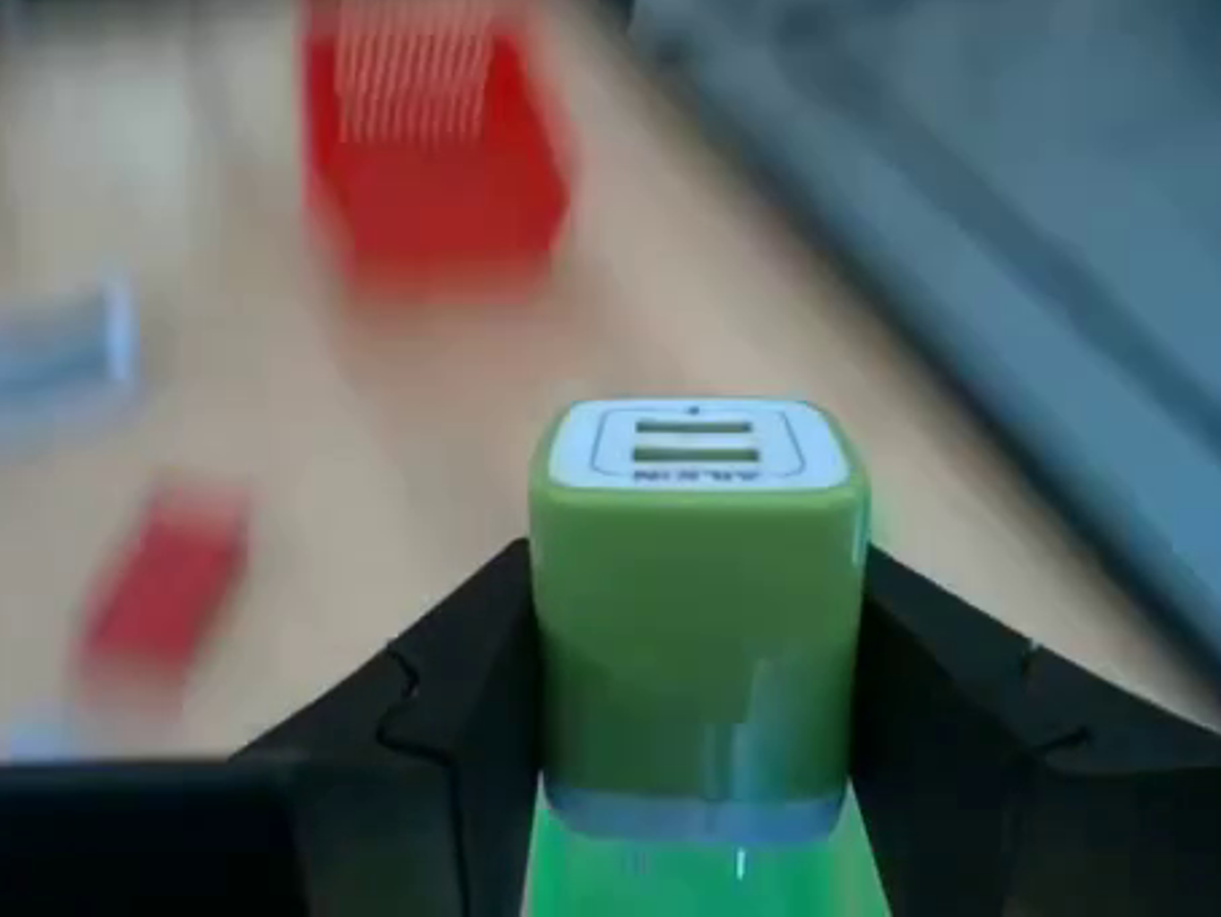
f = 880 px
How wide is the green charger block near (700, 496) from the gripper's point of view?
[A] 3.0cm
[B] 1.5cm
[A]
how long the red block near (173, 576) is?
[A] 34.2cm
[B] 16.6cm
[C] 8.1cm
[C]
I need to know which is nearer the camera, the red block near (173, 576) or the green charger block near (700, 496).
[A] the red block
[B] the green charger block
[B]
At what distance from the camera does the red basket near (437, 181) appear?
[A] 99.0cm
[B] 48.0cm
[B]
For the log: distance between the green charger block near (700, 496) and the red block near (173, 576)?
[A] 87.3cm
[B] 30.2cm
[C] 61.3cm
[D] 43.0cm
[B]
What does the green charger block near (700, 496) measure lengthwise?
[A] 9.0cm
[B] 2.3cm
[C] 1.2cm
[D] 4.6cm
[D]
